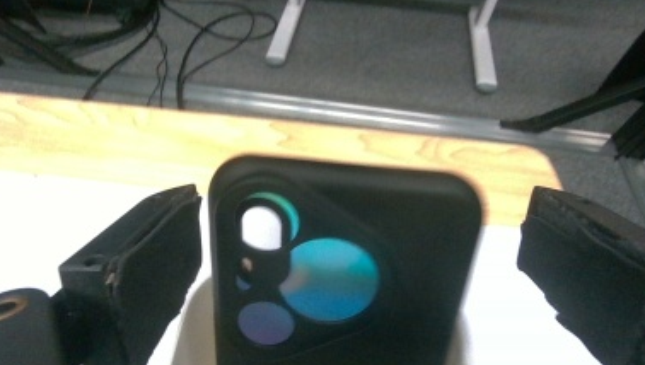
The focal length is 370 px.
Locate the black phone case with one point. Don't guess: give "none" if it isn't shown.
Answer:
column 345, row 278
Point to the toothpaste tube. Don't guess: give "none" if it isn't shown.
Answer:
none
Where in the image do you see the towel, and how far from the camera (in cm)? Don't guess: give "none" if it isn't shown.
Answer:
none
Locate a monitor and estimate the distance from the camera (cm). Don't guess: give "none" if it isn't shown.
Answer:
none
